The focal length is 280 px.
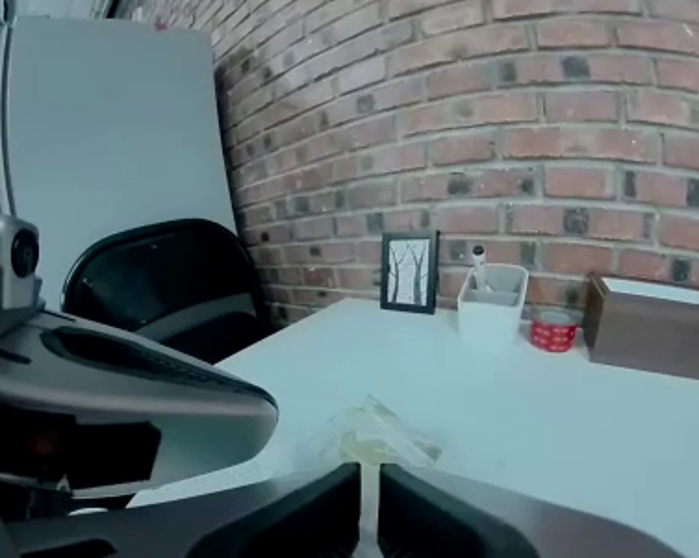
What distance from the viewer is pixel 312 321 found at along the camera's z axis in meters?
0.547

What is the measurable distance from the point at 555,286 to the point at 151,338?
0.773 meters

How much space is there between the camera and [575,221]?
35.5 cm

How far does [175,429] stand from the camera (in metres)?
0.069

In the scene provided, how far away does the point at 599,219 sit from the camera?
332mm

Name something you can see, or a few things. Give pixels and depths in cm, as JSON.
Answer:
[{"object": "pack", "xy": [379, 429], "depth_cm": 16.4}]

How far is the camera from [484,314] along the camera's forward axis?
1.168ft

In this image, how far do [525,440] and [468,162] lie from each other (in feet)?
1.371

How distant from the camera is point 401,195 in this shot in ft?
1.719

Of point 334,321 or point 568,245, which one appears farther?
point 334,321

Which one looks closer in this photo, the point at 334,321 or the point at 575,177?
the point at 575,177

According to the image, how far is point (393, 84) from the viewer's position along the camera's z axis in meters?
0.474

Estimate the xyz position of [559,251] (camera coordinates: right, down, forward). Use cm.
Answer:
(32.7, -5.6, 38.0)

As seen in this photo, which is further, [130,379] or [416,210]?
[416,210]

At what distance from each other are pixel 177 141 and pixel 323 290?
50.5 cm

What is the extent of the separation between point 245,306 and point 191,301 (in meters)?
0.155

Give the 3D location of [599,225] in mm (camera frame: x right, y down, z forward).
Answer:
(368, -97, 333)

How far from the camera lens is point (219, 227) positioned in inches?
25.45
